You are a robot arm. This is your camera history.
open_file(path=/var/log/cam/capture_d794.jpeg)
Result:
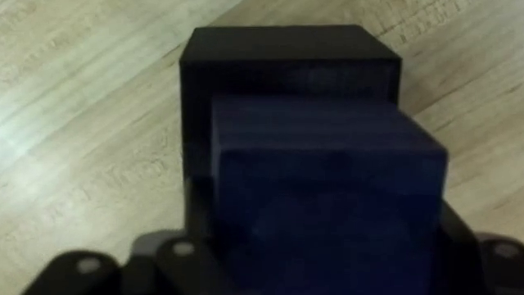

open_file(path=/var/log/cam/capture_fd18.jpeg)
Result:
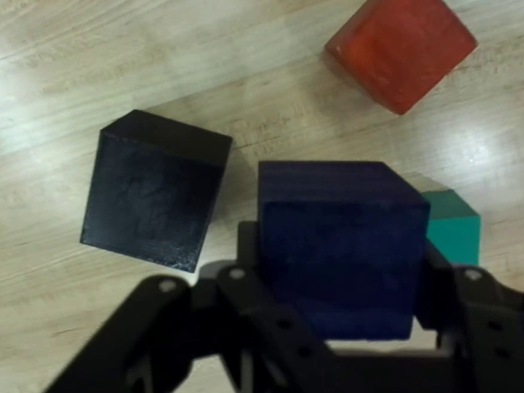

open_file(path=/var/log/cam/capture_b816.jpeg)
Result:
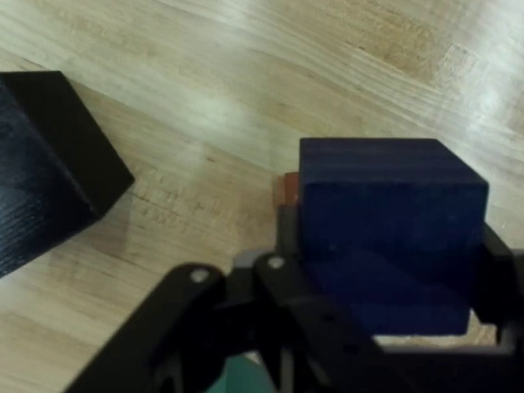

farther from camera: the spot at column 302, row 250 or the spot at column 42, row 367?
the spot at column 42, row 367
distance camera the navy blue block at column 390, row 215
around 131 millimeters
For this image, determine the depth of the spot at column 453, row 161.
around 148 millimeters
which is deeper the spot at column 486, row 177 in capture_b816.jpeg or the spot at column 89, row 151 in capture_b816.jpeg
the spot at column 486, row 177 in capture_b816.jpeg
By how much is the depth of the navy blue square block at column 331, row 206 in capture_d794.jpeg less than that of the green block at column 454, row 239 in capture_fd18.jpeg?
117 millimeters
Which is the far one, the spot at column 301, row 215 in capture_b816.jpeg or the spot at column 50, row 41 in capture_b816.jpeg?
the spot at column 50, row 41 in capture_b816.jpeg
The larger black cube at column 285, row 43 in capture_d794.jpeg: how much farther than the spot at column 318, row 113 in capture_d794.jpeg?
around 37 millimeters
